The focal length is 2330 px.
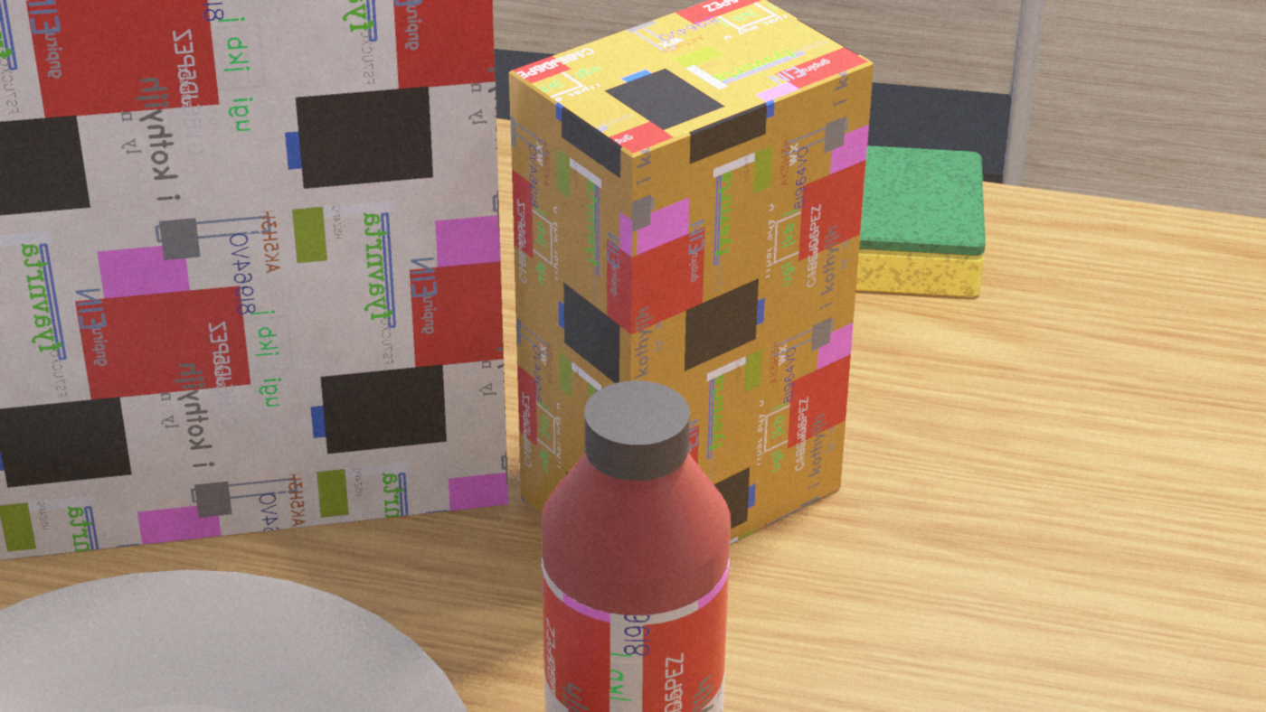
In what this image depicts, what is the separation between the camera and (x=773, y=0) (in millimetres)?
2890

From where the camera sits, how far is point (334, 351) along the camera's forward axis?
77.7 cm

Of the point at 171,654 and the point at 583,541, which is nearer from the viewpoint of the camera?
the point at 583,541

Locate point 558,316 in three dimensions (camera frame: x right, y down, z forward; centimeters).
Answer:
(-2.4, -1.3, 76.1)

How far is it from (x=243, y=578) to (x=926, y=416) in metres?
0.267

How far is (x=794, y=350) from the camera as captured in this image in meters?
0.782

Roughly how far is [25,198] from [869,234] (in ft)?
1.143

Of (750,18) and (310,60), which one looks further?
(750,18)

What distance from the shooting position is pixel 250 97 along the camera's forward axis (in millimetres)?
716

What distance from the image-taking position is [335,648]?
2.446 feet

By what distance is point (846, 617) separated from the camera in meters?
0.784

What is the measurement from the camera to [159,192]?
73.0 cm

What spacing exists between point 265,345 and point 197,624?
0.094 metres

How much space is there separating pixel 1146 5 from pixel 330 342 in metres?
2.277

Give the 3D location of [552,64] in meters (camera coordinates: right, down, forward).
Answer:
(-0.025, -0.092, 0.732)

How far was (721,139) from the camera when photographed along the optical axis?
709mm

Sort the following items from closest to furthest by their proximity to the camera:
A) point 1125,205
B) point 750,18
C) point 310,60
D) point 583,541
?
point 583,541
point 310,60
point 750,18
point 1125,205

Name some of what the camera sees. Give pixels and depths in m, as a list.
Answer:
- box [693,244]: 0.724 m
